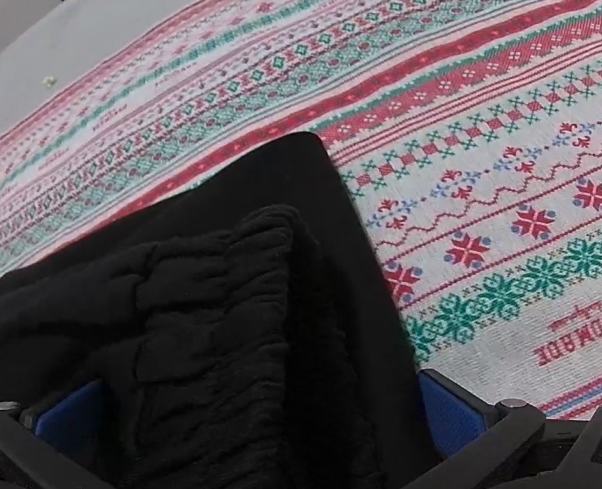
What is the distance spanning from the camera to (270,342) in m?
0.125

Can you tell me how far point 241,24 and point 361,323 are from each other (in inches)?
12.22

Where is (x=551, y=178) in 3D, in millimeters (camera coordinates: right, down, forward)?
(98, -26, 165)

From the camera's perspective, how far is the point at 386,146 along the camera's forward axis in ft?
0.700

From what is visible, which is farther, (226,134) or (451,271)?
(226,134)

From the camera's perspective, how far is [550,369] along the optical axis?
0.127m

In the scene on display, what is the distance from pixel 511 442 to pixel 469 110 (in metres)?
0.167

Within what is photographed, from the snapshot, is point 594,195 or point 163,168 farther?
point 163,168

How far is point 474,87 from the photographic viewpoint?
0.211 metres

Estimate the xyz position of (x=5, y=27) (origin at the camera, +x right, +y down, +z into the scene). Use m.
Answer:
(-1.284, -0.990, 1.641)

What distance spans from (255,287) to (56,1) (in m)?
2.090

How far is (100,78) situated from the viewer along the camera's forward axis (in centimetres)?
44.6

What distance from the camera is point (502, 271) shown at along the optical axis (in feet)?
0.503

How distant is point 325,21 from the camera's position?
12.12 inches

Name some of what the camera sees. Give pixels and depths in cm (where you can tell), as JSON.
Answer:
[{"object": "pants", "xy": [234, 307]}, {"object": "blanket", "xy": [543, 131], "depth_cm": 17.9}]

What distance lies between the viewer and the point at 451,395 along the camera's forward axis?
10.7cm

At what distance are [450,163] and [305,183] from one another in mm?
64

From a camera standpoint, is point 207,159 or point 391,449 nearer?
point 391,449
